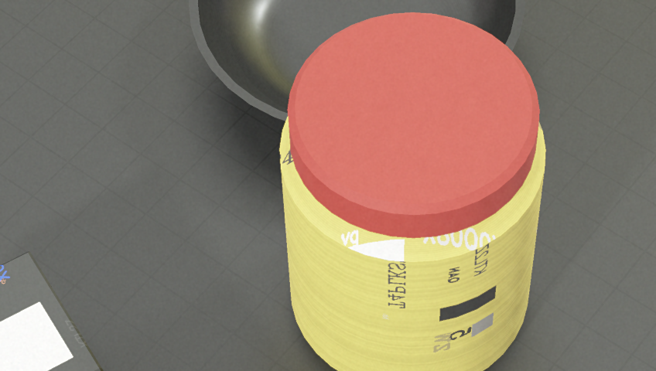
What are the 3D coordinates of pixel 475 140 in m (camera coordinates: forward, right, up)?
(0.488, 0.038, 0.012)

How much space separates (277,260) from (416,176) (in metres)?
0.112

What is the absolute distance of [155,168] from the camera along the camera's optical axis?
605mm

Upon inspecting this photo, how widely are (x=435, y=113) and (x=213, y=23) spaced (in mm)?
142

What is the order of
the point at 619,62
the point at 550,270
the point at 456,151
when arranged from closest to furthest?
the point at 456,151, the point at 550,270, the point at 619,62

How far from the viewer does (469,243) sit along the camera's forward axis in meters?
0.492

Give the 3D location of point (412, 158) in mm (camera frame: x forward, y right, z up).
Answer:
(485, 22, 7)

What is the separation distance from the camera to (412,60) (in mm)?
503

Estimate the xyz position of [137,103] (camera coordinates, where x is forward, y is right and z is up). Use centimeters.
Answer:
(62.0, -6.3, 2.7)

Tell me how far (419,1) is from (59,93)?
0.125 m

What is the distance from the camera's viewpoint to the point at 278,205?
59.6 cm

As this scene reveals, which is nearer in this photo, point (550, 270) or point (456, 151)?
point (456, 151)

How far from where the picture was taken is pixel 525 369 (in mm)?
561

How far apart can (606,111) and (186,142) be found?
13.7 cm

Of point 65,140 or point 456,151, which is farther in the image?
point 65,140

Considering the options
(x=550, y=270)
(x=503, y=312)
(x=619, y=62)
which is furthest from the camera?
(x=619, y=62)

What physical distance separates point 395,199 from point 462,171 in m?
0.019

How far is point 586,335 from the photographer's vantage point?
56.7cm

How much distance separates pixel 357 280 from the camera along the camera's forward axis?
1.659 feet

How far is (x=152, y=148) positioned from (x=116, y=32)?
0.051 m

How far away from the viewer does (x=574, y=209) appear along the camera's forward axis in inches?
23.33

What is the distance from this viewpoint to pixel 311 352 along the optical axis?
1.857 feet
